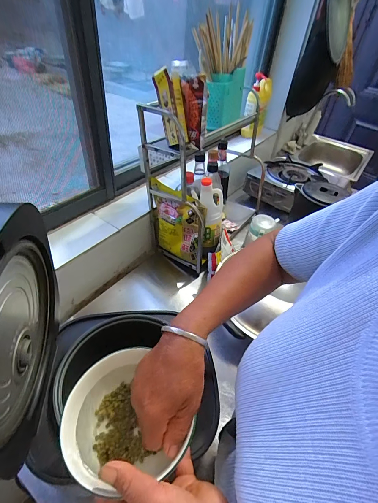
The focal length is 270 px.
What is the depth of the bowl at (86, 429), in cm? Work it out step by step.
Edges: (90, 368), (164, 479)
Actual size ~ 15.3 cm
Size in the image = sqrt((164 - 90)**2 + (479 - 368)**2) = 133 px
Distance = focal length * actual size / size in the image = 270 * 15.3 / 133 = 31.1 cm
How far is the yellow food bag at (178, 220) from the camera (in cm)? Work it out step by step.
Edges: (151, 177), (195, 264)
Actual size ~ 26.8 cm
Size in the image = sqrt((195 - 151)**2 + (264 - 177)**2) = 97 px
Distance = focal length * actual size / size in the image = 270 * 26.8 / 97 = 74.6 cm
